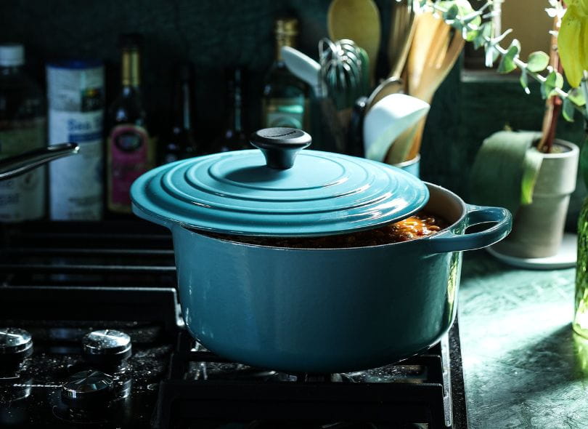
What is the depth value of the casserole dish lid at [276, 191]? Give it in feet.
Looking through the camera, the casserole dish lid at [276, 191] is about 3.8 ft away.
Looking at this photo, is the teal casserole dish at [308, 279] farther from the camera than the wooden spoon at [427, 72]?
No.
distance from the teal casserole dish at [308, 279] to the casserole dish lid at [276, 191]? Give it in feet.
Between the teal casserole dish at [308, 279] and the casserole dish lid at [276, 191], the distance is 0.3 ft.
